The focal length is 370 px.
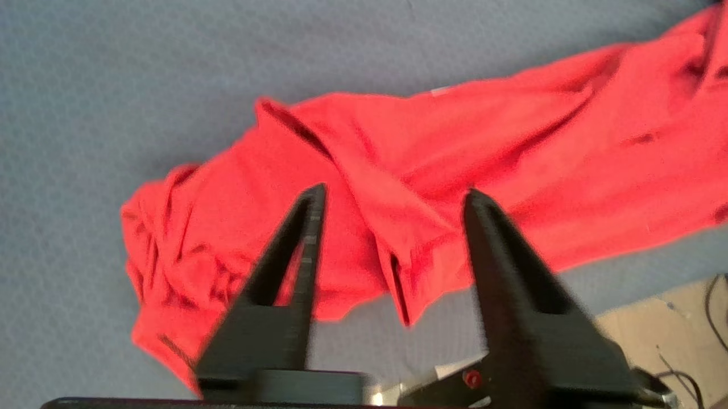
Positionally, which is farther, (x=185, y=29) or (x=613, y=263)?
(x=613, y=263)

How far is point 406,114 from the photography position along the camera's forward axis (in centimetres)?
21.5

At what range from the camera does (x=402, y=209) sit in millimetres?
199

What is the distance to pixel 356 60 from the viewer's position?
0.239 meters

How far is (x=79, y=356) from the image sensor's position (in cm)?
20.2

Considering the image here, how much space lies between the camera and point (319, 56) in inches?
9.23

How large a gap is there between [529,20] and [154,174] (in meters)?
0.274

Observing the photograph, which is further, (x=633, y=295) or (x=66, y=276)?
(x=633, y=295)

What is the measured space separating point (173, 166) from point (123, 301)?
80 millimetres

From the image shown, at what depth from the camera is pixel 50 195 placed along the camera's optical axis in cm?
19.9

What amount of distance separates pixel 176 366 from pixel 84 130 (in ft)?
0.466

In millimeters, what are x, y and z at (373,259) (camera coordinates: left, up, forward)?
(-6, -29, 220)

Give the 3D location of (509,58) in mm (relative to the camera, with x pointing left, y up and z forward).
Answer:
(-104, 109, 263)

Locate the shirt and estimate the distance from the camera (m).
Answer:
(454, 154), 0.218 m

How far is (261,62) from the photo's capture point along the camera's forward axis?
0.743 feet

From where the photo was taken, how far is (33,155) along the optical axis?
0.199 meters

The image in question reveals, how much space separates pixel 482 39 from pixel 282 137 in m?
0.161
